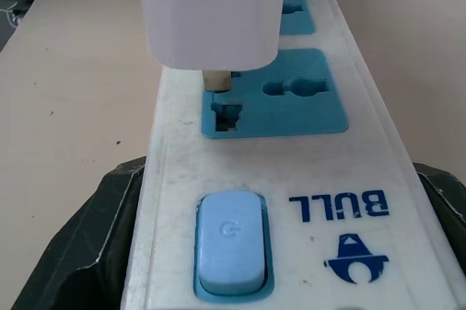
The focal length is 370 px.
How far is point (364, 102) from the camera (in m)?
0.09
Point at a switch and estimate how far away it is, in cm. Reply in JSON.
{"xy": [230, 234], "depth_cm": 6.3}
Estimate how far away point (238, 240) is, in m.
0.06
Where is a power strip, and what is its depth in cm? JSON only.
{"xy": [357, 238], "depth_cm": 6.4}
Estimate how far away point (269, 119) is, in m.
0.08
